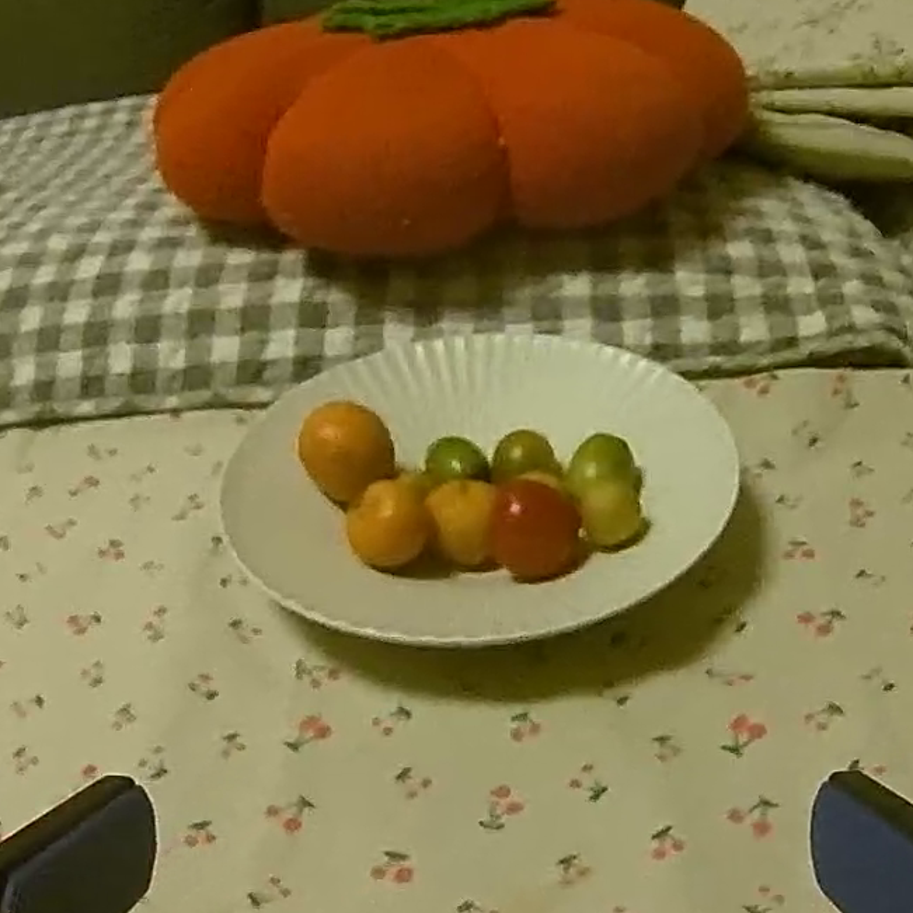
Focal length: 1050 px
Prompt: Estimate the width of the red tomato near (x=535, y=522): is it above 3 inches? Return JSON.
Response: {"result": false}

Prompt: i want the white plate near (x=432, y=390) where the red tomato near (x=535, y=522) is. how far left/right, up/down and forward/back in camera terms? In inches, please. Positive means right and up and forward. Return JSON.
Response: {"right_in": 1.7, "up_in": -2.5, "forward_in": -4.1}

